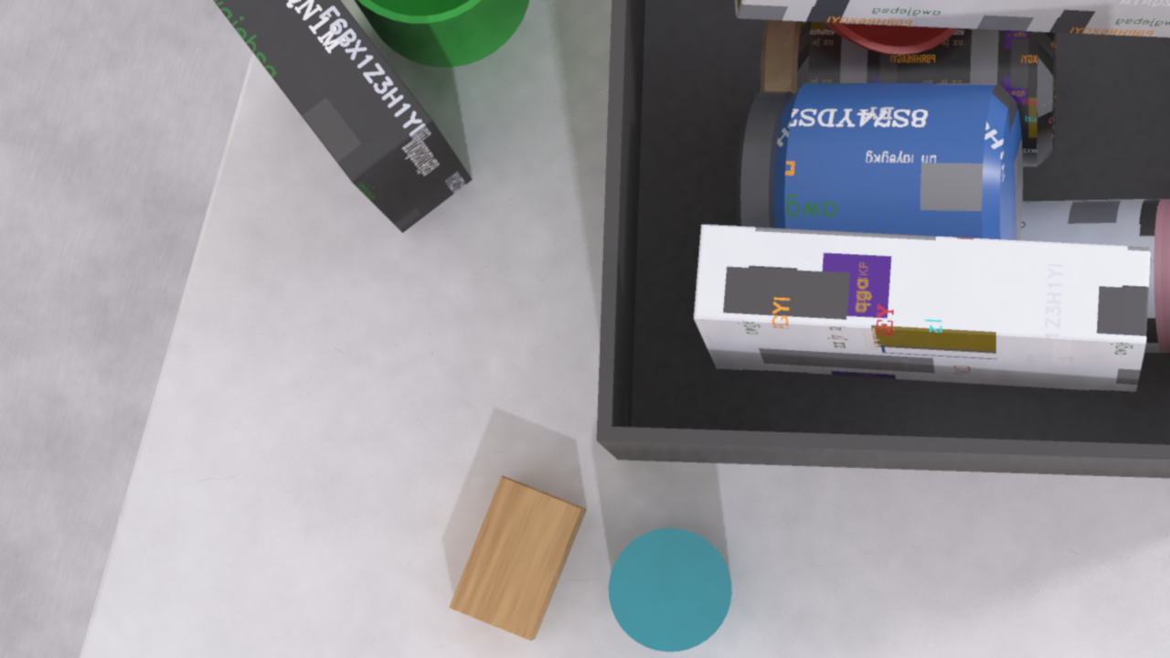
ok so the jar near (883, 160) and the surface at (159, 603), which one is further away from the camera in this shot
the surface at (159, 603)
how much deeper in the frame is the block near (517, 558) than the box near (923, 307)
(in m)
0.22 m
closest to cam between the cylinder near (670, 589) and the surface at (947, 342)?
the surface at (947, 342)
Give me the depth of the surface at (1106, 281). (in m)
1.06 m
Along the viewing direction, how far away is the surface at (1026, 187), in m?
1.31 m
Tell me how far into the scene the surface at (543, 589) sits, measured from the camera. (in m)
1.28 m
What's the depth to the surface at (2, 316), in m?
2.22 m
